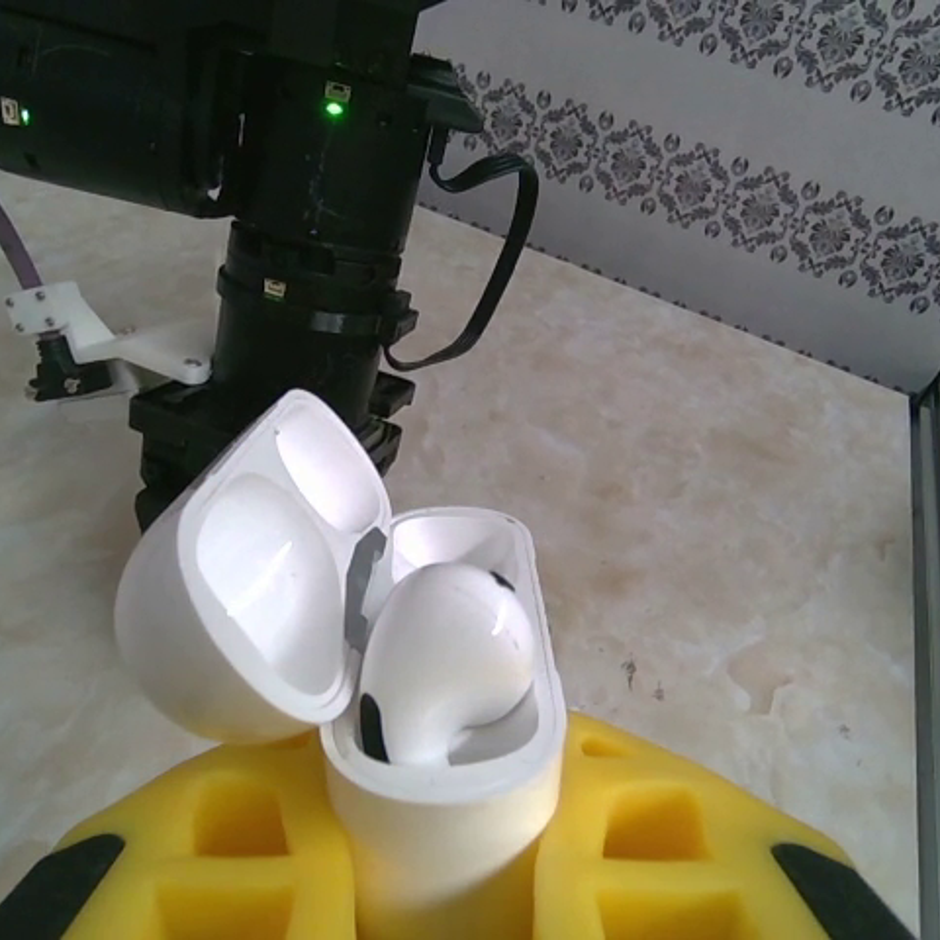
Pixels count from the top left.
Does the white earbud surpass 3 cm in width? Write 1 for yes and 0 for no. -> 0
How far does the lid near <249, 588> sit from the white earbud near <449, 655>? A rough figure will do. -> 2 cm
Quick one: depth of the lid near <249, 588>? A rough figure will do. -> 6 cm
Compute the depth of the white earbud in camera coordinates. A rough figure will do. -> 6 cm
